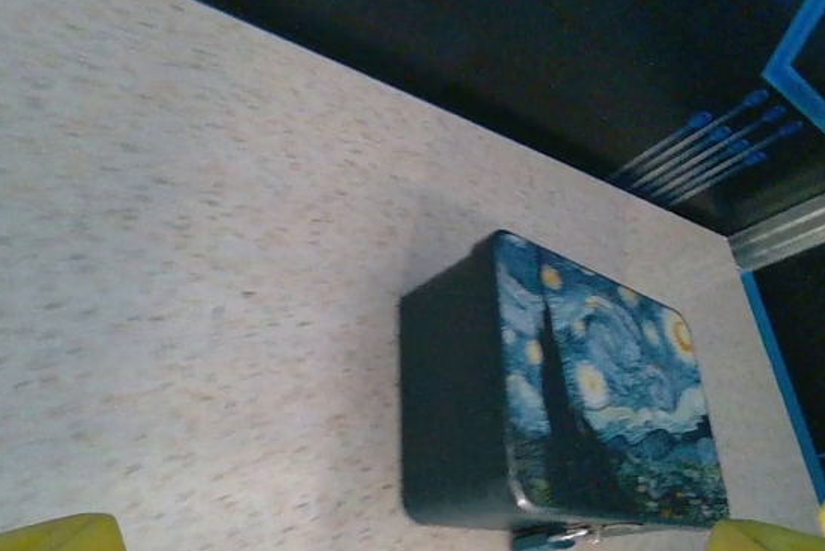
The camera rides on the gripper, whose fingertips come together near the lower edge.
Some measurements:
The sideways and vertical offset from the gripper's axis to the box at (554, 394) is 6.2 centimetres to the right and 6.9 centimetres down.
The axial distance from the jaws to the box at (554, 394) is 15.1 centimetres.
